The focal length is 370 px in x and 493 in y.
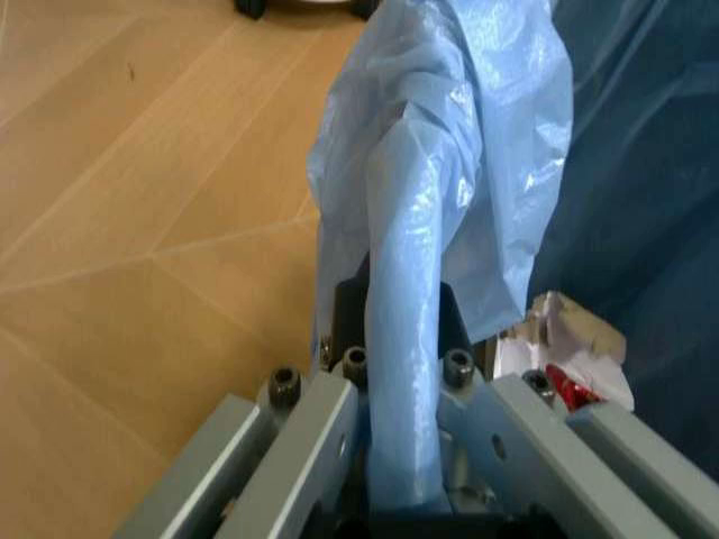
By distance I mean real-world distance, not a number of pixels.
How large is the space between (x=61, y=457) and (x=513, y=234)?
18.71 inches

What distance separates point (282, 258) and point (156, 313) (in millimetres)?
166

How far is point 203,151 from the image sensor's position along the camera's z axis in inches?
22.20

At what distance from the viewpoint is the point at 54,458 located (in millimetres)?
383

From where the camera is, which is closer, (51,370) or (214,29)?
(51,370)

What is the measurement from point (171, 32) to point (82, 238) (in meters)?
0.341

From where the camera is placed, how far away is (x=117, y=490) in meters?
0.381

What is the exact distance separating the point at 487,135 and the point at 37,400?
1.667ft

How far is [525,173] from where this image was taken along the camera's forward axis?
12.8 centimetres

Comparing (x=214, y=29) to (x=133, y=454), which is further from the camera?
(x=214, y=29)

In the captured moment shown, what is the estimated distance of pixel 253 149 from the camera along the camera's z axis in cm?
57.9

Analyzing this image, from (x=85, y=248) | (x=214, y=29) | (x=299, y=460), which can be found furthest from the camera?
(x=214, y=29)

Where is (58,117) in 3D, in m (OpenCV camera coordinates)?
(-0.454, -0.178, 0.549)

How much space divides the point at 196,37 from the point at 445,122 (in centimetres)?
70.4

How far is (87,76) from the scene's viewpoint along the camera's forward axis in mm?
588

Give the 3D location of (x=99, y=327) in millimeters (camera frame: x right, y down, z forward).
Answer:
(-315, 49, 441)

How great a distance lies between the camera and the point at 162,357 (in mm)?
438

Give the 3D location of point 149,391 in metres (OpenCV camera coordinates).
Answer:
(-0.242, 0.102, 0.422)

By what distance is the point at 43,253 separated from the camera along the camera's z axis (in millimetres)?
466

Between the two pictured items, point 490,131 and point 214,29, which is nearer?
point 490,131

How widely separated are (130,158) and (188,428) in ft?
1.061

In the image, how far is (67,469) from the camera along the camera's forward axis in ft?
1.249

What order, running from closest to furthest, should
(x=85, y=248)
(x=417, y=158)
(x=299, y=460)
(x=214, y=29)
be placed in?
(x=299, y=460), (x=417, y=158), (x=85, y=248), (x=214, y=29)
